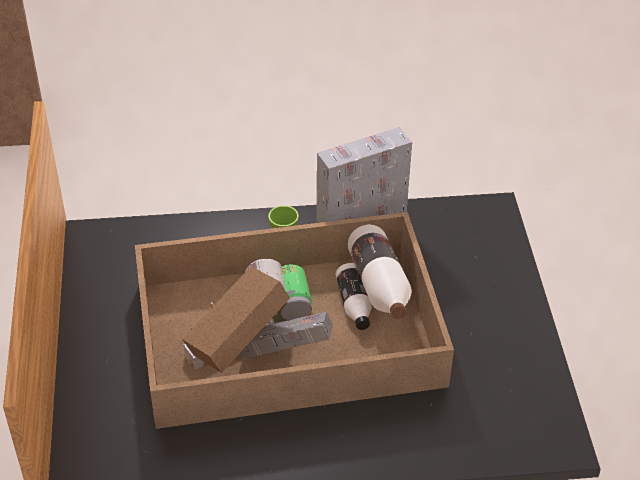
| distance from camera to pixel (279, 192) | 13.9 ft |
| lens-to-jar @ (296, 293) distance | 8.5 ft |
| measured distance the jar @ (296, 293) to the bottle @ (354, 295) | 0.4 ft |
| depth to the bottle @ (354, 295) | 8.5 ft |
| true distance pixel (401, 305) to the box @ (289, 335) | 0.8 ft |
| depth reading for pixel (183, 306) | 8.7 ft |
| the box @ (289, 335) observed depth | 8.1 ft |
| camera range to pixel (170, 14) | 16.4 ft |
